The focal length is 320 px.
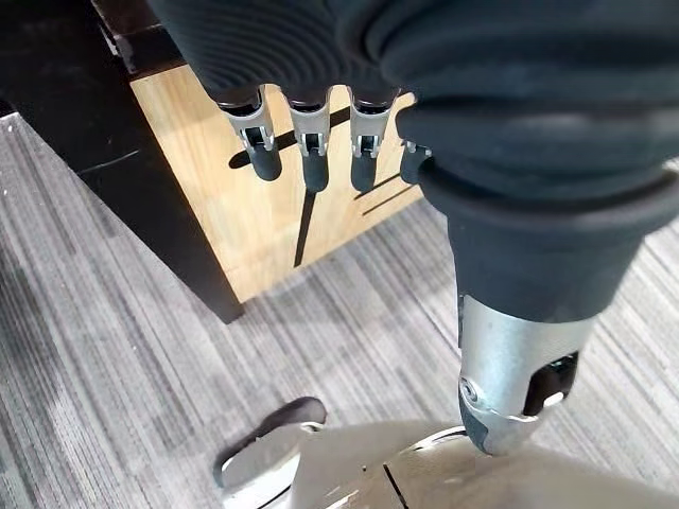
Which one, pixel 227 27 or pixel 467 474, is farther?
pixel 467 474

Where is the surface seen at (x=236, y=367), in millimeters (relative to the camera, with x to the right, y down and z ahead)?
(-190, 173, 537)

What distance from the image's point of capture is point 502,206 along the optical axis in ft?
0.178

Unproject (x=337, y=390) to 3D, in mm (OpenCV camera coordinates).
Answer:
(-19, 219, 552)

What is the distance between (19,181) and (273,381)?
22.76 inches

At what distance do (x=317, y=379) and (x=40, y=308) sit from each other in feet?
1.521

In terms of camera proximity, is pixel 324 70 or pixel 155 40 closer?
pixel 324 70

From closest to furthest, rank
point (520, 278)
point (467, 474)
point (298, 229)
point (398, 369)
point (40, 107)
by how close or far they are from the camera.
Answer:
point (520, 278) → point (40, 107) → point (467, 474) → point (298, 229) → point (398, 369)

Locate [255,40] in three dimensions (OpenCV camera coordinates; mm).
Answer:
(-21, -50, 71)

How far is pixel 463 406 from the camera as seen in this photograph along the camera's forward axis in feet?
0.331

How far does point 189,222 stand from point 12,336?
515 millimetres

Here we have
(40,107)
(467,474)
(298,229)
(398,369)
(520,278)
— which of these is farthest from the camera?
(398,369)

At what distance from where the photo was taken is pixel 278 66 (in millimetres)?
79

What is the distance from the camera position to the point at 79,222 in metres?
0.563

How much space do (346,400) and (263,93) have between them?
523 millimetres

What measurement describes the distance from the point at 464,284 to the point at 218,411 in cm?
54.7

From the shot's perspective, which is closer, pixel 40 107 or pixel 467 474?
pixel 40 107

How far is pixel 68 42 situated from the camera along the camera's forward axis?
9.9 centimetres

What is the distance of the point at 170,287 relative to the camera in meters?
0.557

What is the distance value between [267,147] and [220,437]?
0.505 m

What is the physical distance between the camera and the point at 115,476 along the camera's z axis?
46.1 cm

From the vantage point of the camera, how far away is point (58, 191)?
0.573 meters

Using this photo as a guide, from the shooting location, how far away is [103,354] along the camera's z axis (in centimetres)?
50.6
